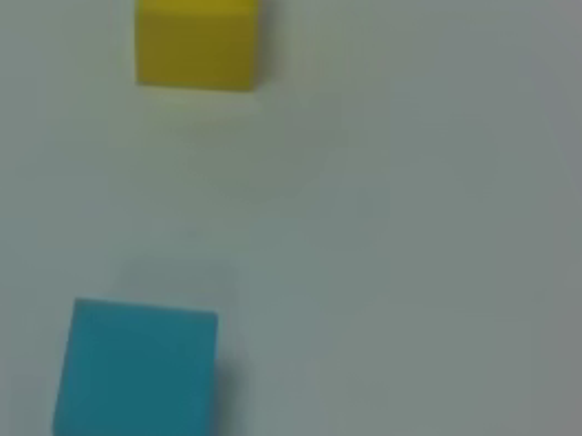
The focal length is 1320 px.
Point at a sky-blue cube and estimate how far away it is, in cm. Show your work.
Pixel: (135, 401)
Edge pixels: (58, 394), (214, 409)
Span in the image = sqrt((214 - 58)**2 + (409 - 394)**2) = 157 px
Physical span ~ 4.0 cm
Distance from the camera = focal length * physical span / span in the image = 1320 * 4.0 / 157 = 33.6 cm
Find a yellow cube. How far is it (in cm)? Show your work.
Pixel: (197, 9)
Edge pixels: (138, 6), (259, 9)
Span in the image = sqrt((259 - 138)**2 + (9 - 6)**2) = 121 px
Physical span ~ 3.9 cm
Distance from the camera = focal length * physical span / span in the image = 1320 * 3.9 / 121 = 42.5 cm
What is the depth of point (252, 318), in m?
0.40
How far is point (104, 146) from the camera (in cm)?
44.1
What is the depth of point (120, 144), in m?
0.44
